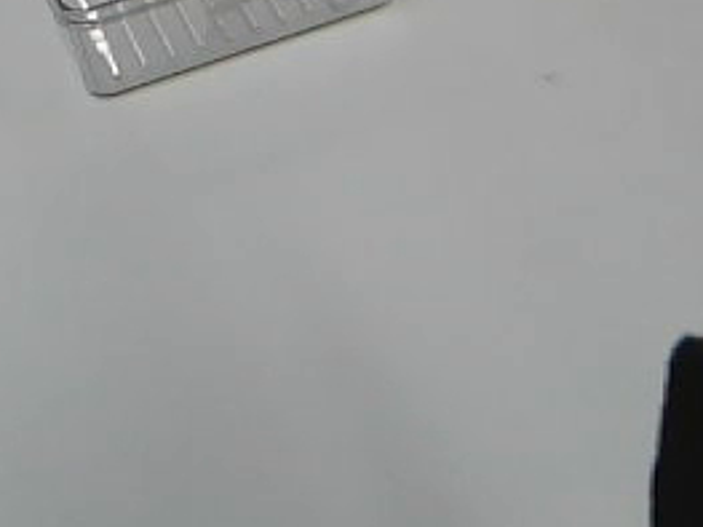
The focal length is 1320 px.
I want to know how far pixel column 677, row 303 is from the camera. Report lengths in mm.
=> Roughly 424 mm
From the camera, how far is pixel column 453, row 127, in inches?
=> Roughly 18.1 in
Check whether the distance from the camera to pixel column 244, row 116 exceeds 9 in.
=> Yes
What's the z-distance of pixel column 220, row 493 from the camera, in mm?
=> Roughly 382 mm
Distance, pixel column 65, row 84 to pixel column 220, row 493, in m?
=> Roughly 0.166 m
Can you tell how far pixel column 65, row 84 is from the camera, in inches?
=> Roughly 18.3 in
